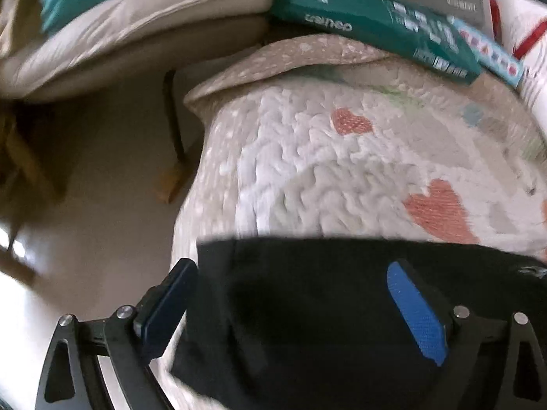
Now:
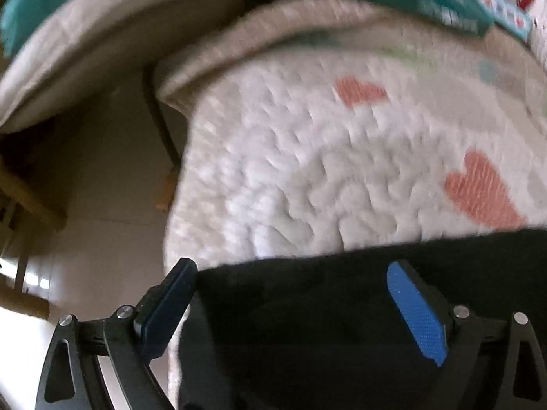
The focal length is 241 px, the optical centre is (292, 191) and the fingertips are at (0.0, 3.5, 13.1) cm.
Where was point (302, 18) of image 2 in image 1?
[315, 54]
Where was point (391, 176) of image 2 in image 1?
[364, 190]
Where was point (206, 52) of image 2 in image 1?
[232, 70]
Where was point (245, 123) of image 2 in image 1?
[258, 135]
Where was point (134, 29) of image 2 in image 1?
[172, 37]
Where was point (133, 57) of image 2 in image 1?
[166, 61]
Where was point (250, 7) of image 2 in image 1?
[273, 38]
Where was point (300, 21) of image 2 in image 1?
[313, 56]
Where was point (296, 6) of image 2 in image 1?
[312, 42]
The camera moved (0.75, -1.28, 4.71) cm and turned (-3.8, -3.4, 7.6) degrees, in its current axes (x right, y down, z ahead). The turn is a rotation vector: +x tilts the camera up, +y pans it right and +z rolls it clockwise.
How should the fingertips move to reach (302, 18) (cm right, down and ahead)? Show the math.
Same point in image 1: (315, 54)
Lens distortion: too large to triangulate
Depth by eye: about 19.3 cm
Right of the camera: about 1.0 cm
Down from the camera: about -17.0 cm
From the fingertips = (right, down, depth) - fingertips = (1.0, -17.0, 19.3) - (0.0, 3.5, 13.1) = (1.0, -20.5, 6.2) cm
If I closed now, would that point be between the fingertips? no
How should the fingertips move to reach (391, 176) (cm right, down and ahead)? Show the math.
Same point in image 1: (364, 190)
Lens distortion: too large to triangulate
Depth by eye: about 13.9 cm
Right of the camera: about 6.0 cm
Down from the camera: about -0.9 cm
From the fingertips = (right, down, depth) - fingertips = (6.0, -0.9, 13.9) - (0.0, 3.5, 13.1) = (6.0, -4.4, 0.8) cm
If I closed now, would that point be between the fingertips? no
